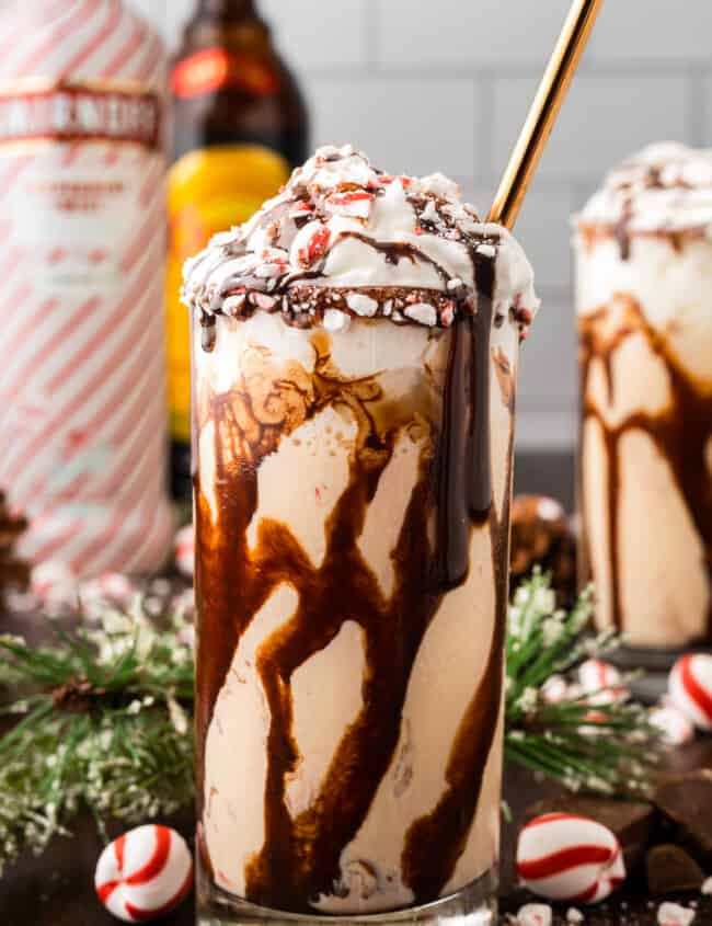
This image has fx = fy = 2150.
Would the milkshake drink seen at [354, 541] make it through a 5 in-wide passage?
Yes.
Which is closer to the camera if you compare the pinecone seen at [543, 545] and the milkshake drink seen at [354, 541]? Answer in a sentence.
The milkshake drink is closer.
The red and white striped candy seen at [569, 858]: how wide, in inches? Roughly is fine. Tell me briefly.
1 in or so.
